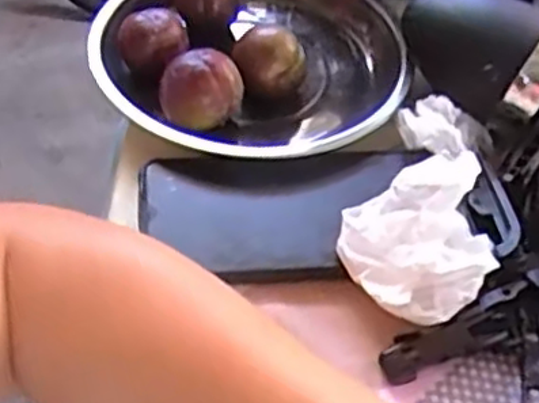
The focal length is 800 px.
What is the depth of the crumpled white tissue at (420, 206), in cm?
38.7
